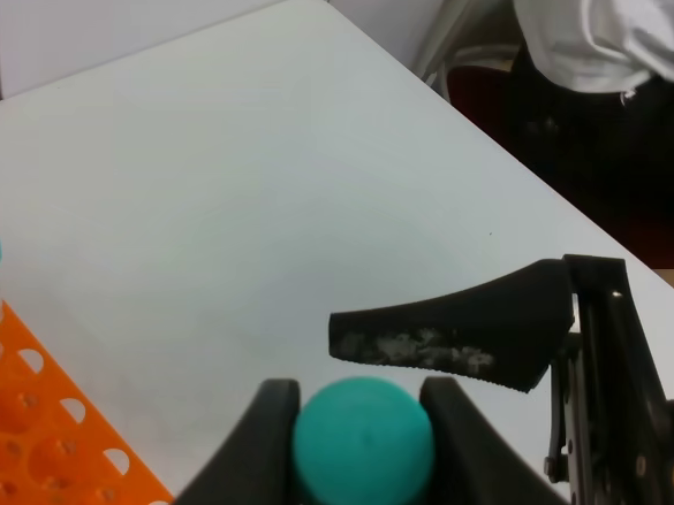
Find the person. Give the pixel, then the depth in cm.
x=611, y=47, 71.0 cm
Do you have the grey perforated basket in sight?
No
